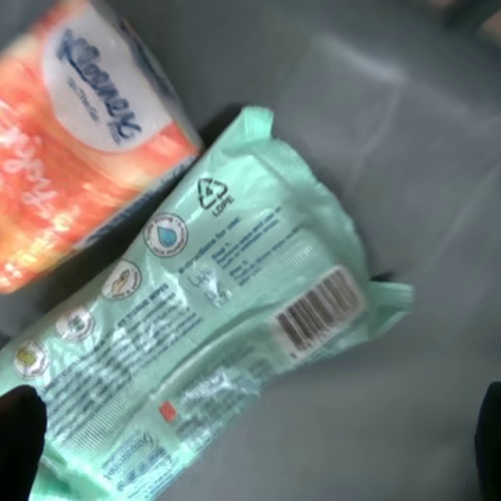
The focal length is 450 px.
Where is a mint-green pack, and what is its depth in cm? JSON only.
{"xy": [203, 334], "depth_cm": 13.6}
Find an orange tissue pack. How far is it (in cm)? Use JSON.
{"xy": [52, 132], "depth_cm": 12.1}
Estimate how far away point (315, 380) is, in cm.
16.5
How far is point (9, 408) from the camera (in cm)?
7.5
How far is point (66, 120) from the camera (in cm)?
12.0
